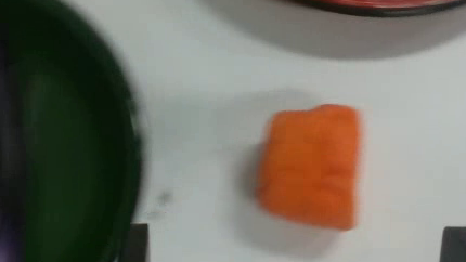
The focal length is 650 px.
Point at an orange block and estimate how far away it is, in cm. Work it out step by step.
Location: (308, 170)
Opposite edges: (306, 222), (312, 111)
Size in the image = √((312 - 306)² + (222 - 111)²) = 111 px
Actual size ≈ 5.6 cm
Depth = focal length × actual size / size in the image = 650 × 5.6 / 111 = 32.8 cm
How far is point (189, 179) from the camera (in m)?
0.369
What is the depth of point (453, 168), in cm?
35.9
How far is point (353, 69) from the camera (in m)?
0.376
